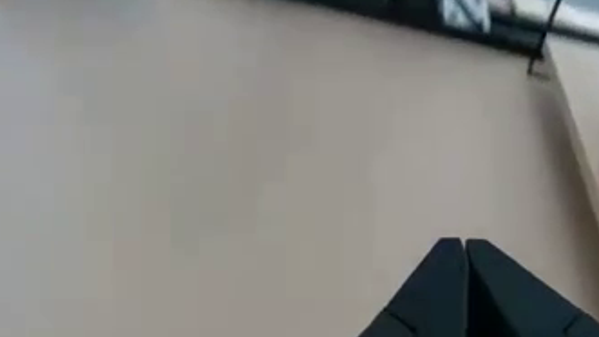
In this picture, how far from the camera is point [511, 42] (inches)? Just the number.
24.2
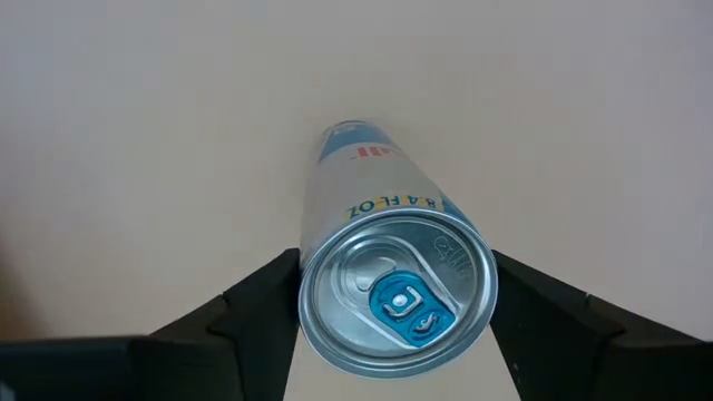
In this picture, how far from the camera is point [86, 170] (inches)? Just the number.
9.4
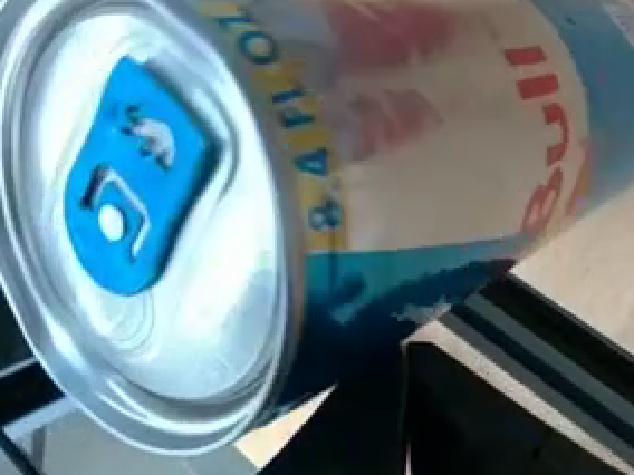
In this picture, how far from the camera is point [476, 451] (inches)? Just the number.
2.7
